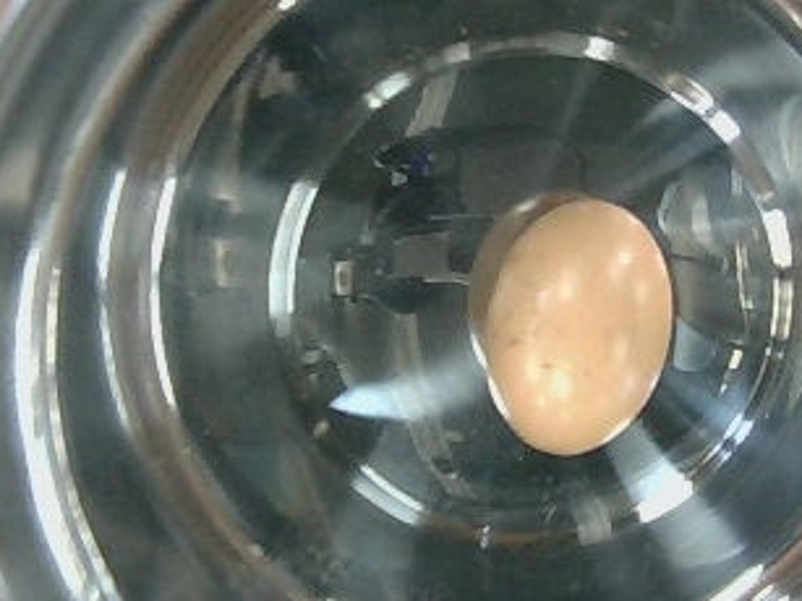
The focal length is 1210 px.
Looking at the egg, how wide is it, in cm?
~4.8cm

